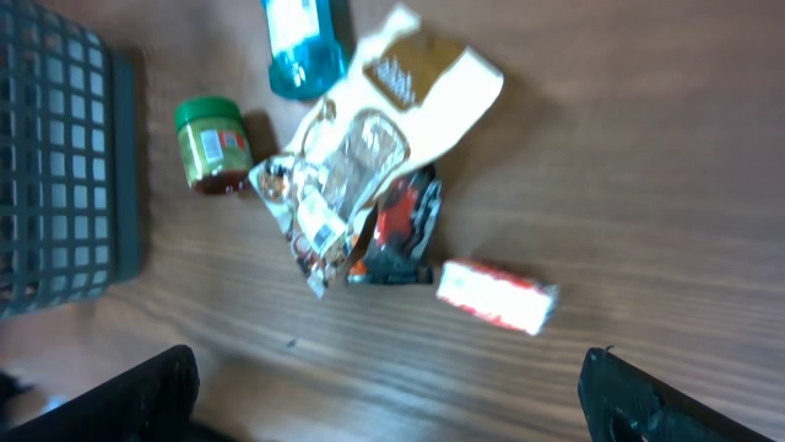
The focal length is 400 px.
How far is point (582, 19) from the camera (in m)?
0.287
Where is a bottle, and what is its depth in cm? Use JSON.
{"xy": [309, 54], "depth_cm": 36.0}
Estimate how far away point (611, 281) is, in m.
0.274
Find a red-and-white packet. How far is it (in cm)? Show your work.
Location: (508, 300)
Edge pixels: (440, 281), (551, 312)
Size in pixels = √((551 − 440)² + (312 − 281)²) = 115 px
Actual size ≈ 7.3 cm
Depth = focal length × actual size / size in pixels = 400 × 7.3 / 115 = 25.4 cm
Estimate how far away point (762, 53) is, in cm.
24.1
